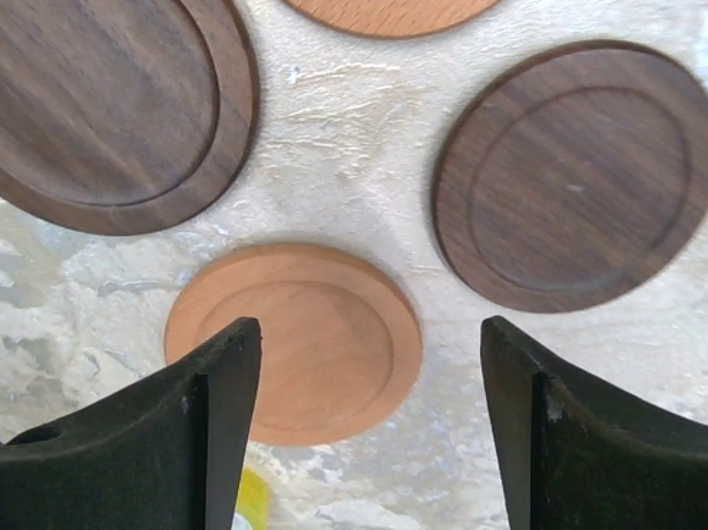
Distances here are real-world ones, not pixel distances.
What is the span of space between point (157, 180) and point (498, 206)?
10.3cm

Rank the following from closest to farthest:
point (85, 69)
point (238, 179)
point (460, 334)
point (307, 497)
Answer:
point (85, 69) < point (238, 179) < point (460, 334) < point (307, 497)

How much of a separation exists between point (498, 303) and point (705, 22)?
102 millimetres

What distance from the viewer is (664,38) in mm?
152

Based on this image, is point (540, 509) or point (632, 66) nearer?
point (540, 509)

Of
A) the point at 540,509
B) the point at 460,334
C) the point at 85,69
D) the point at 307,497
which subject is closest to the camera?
the point at 540,509

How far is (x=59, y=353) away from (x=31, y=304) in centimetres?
2.2

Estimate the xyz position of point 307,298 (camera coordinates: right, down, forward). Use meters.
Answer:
(-0.015, 0.011, 0.190)

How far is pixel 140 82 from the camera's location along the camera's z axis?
152mm

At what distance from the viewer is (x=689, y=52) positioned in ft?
0.506

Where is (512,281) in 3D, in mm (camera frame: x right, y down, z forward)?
(54, 6, 189)

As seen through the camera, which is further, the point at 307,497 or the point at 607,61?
the point at 307,497

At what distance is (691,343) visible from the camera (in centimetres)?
21.2

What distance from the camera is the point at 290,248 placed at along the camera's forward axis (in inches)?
7.14

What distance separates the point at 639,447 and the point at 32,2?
0.162 meters

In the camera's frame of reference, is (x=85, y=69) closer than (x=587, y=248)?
Yes

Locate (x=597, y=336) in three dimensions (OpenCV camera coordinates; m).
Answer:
(0.092, 0.027, 0.209)

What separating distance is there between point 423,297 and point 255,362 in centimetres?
7.2

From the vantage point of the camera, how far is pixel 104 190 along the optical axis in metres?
0.169

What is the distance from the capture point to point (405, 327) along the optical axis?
19.7 centimetres

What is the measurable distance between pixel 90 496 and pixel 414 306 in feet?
0.478

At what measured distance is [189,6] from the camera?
142 millimetres

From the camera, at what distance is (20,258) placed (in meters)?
0.185
